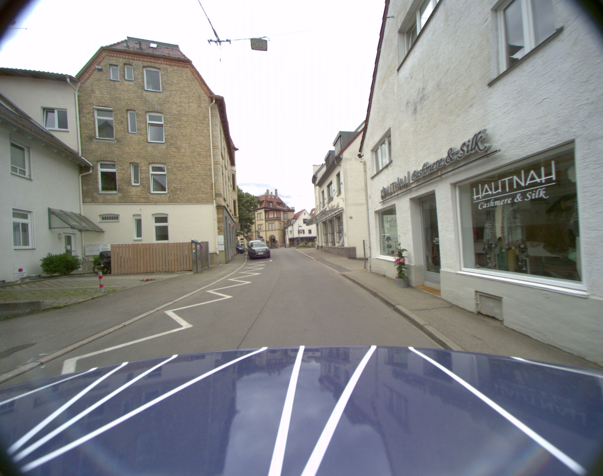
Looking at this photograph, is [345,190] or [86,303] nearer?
[86,303]

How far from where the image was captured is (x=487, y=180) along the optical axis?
3242 mm

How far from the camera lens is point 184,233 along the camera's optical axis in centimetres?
1426

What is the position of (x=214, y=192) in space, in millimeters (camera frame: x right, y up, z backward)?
(-6144, 3354, -14695)

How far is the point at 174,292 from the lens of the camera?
729 centimetres

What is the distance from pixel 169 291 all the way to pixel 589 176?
9583 millimetres

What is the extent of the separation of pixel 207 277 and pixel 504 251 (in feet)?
35.0

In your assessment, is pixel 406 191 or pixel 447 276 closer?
pixel 447 276

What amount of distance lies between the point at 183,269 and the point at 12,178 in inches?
302

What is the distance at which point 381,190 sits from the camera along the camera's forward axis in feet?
22.6

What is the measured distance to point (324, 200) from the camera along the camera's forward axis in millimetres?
20912

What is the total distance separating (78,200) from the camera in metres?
12.7

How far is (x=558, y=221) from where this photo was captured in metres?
3.73

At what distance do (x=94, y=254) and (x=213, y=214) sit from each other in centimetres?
723

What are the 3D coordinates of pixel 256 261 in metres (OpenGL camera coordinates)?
(-3.92, -1.78, -17.89)

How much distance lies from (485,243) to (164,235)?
18.2 m

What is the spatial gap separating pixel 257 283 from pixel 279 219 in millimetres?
50765

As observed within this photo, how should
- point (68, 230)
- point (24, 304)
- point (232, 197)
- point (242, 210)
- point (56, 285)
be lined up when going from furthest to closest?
point (242, 210), point (232, 197), point (68, 230), point (56, 285), point (24, 304)

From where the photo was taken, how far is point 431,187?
4386mm

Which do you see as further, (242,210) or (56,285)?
(242,210)

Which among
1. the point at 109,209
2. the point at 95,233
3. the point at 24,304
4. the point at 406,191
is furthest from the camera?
the point at 109,209

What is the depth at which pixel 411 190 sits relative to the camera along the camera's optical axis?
5.16 metres

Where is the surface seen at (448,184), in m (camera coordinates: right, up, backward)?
(2.68, 1.03, -3.88)
